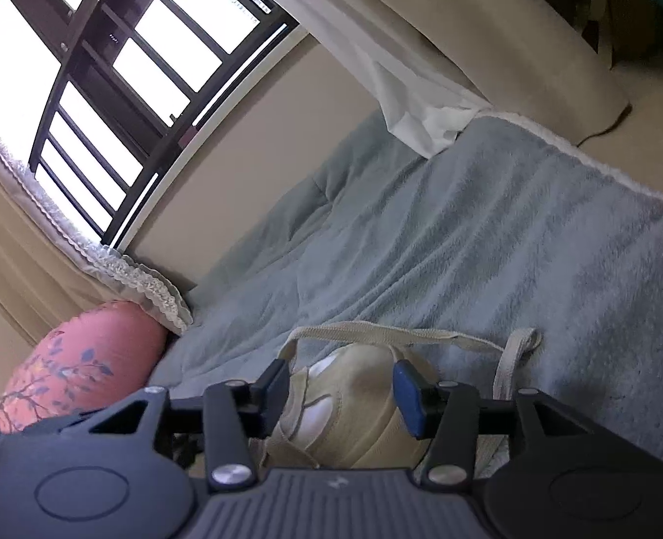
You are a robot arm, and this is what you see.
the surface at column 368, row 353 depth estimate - 20.2 cm
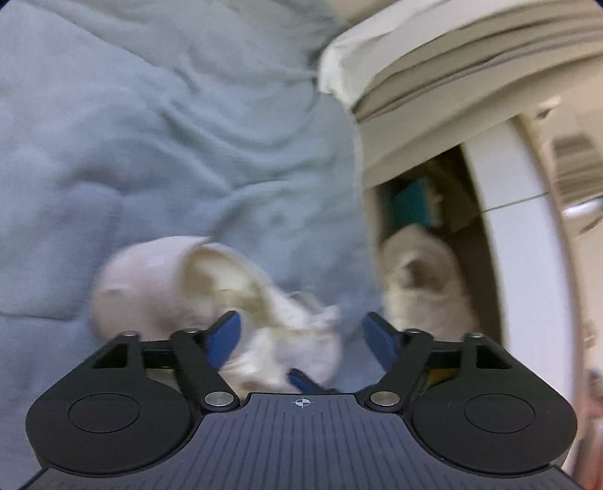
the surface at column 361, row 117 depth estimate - 52.8 cm
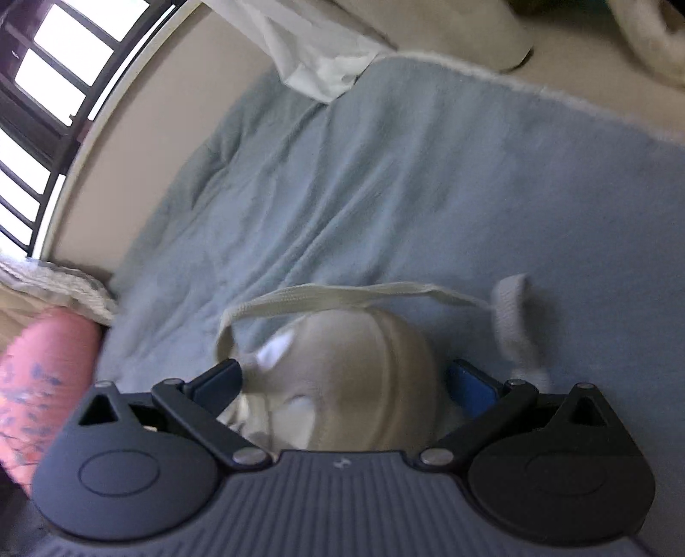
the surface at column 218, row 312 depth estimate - 31.6 cm
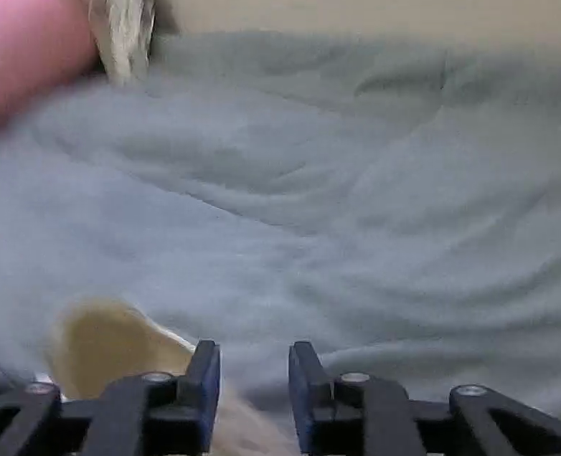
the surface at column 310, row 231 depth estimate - 47.2 cm
